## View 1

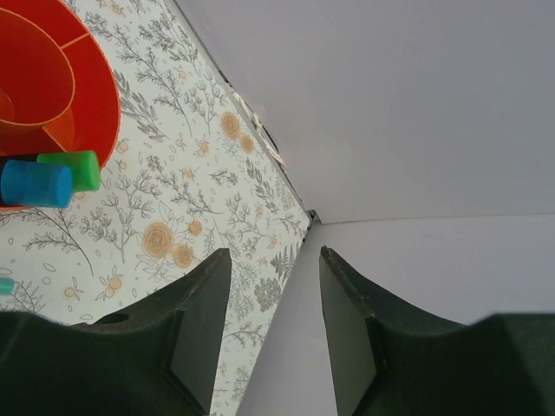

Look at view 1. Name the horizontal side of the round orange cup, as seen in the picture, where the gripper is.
Right.
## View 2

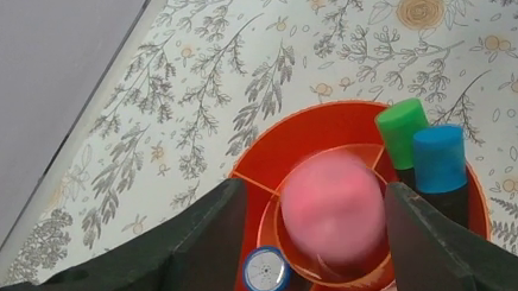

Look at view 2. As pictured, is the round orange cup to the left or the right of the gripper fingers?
Right.
